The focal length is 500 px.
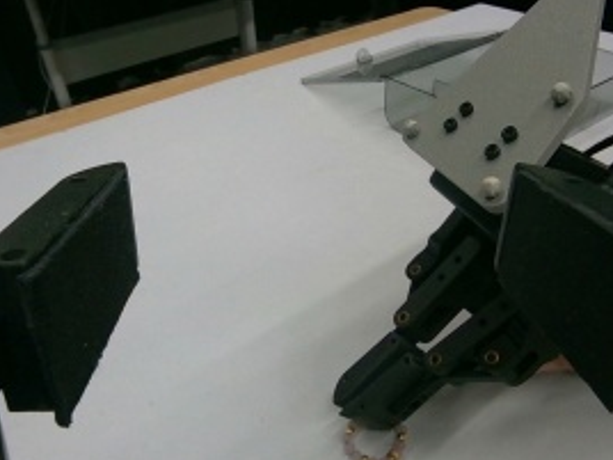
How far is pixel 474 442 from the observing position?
219 millimetres

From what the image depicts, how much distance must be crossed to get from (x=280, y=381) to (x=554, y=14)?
191mm

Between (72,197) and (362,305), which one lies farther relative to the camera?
(362,305)

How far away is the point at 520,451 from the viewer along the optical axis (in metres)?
0.215

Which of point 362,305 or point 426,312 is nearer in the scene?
point 426,312

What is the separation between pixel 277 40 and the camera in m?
2.383

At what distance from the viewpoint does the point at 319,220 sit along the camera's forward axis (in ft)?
1.127

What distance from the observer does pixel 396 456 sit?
8.41 inches

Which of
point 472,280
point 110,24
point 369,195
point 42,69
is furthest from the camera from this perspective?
point 110,24

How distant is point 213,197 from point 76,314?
296 mm

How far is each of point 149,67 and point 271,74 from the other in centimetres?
170.0

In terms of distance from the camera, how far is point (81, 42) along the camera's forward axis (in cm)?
163.8

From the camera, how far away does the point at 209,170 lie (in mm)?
401

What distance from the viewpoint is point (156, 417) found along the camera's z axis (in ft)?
0.761

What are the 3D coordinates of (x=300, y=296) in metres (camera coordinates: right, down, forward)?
(-0.004, 0.038, 0.289)

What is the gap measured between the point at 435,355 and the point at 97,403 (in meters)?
0.161

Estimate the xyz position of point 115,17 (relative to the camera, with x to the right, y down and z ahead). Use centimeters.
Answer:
(-75.1, -83.6, 188.3)

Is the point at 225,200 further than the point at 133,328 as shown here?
Yes

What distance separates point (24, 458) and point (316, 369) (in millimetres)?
139

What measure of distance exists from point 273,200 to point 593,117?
0.284m

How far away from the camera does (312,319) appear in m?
0.276

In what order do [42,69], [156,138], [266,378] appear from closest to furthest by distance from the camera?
1. [266,378]
2. [156,138]
3. [42,69]

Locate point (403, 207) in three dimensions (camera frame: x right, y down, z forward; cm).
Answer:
(6.8, -1.6, 35.2)
